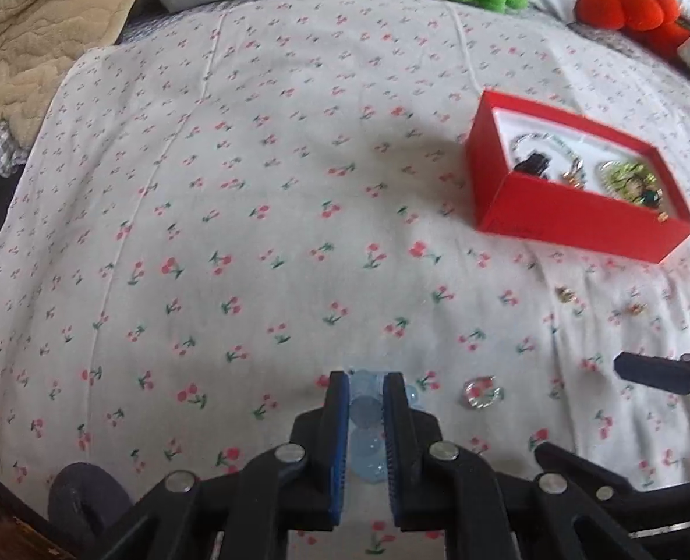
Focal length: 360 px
**I'd like to know the distance between pixel (92, 456) and pixel (611, 396). In meters, please.**
0.315 m

**Would you say pixel (648, 240) lies more than 0.09 m from where the camera is? Yes or no?**
yes

**Nearer to camera: pixel (409, 161), or pixel (597, 365)?**
pixel (597, 365)

**In this picture, how far from the camera is pixel (148, 107), in meters?**
0.341 m

